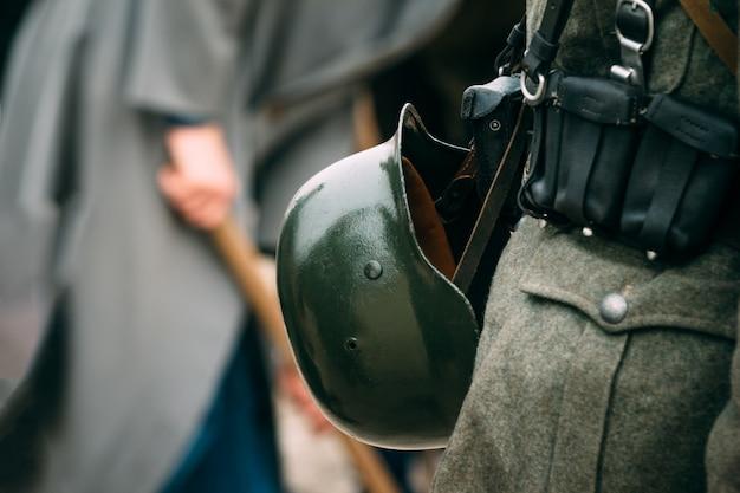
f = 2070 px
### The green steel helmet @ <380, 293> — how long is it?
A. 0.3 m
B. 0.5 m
A. 0.3 m

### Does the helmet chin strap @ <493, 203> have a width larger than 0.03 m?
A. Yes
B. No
B. No

